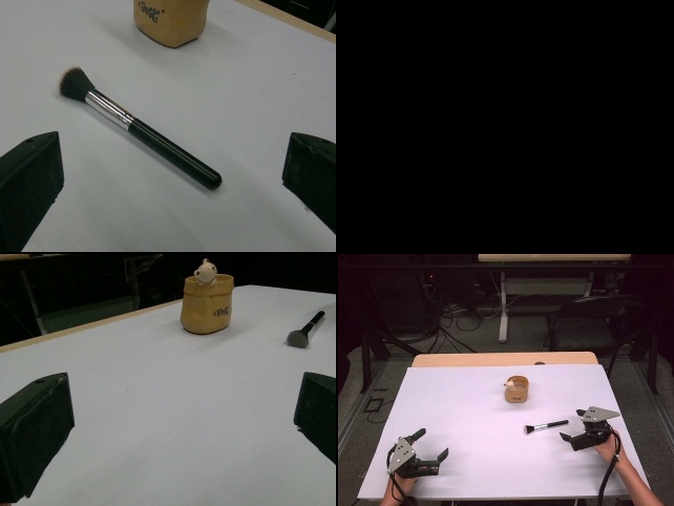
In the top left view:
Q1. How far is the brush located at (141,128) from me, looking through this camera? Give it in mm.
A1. That's 163 mm.

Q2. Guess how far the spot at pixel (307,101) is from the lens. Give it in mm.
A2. I'd say 227 mm.

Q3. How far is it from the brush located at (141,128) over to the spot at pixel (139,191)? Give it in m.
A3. Close to 0.04 m.

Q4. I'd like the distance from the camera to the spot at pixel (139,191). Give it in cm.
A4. 15 cm or so.

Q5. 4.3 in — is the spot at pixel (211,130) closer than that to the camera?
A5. no

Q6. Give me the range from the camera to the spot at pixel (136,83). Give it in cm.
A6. I'd estimate 21 cm.

